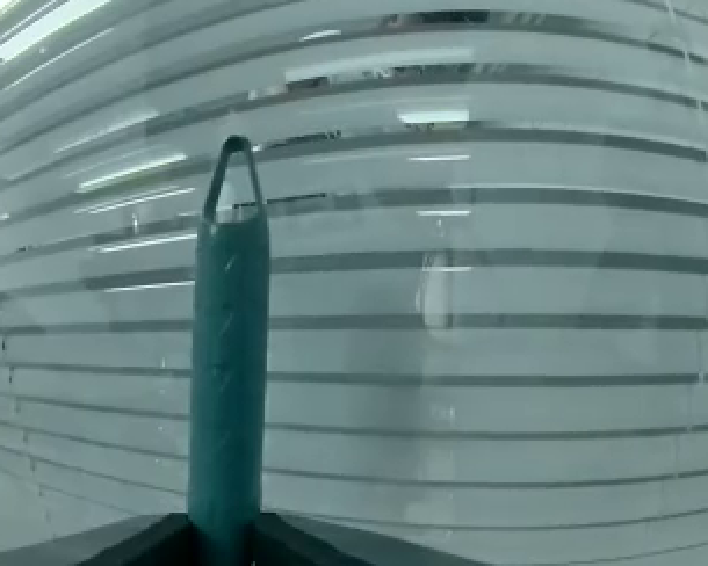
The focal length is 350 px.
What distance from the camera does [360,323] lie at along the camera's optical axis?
139 mm

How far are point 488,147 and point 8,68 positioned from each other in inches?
10.33

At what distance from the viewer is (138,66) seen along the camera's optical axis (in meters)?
0.135

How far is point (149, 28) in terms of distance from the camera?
13.3 cm

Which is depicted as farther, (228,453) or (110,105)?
(110,105)

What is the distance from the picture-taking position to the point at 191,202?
0.139m

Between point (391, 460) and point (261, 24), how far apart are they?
189 mm

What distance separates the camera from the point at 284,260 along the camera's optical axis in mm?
138

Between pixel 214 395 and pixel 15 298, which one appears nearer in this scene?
pixel 214 395

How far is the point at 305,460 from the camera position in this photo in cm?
14.1

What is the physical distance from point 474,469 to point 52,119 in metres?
0.267

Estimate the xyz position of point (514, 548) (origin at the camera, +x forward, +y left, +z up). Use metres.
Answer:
(0.138, -0.082, -0.114)

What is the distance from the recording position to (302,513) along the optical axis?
0.466 ft

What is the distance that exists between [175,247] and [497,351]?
0.452 feet

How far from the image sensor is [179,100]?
0.447 feet

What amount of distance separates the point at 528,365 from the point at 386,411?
0.189 ft

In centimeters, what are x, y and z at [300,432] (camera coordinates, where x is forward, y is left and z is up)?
(14.1, 2.0, -6.3)

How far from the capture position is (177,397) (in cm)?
14.3

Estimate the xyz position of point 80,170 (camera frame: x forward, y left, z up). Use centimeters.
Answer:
(13.9, 13.0, 6.4)

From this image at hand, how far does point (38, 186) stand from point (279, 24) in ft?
0.485
